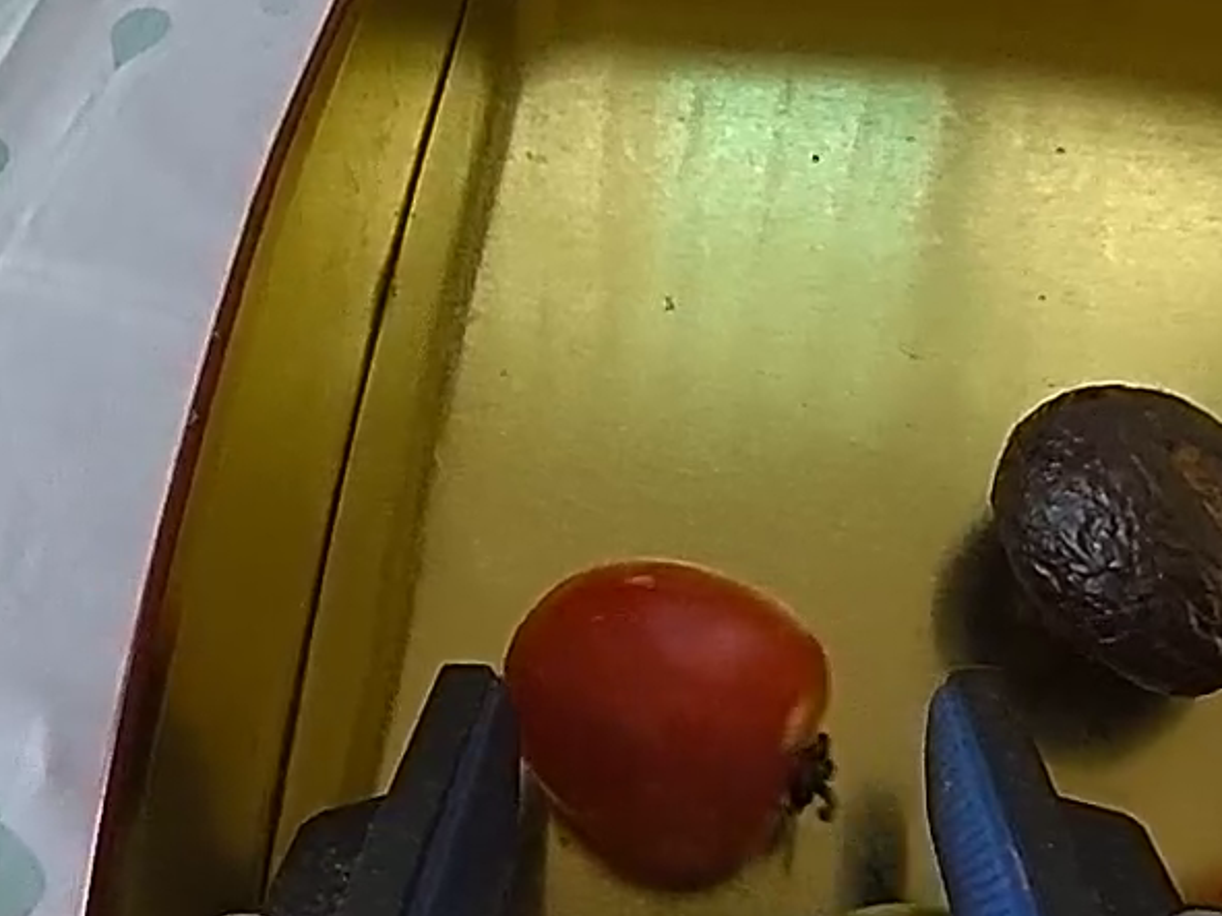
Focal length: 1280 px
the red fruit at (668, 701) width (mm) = 30
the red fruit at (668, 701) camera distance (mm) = 115
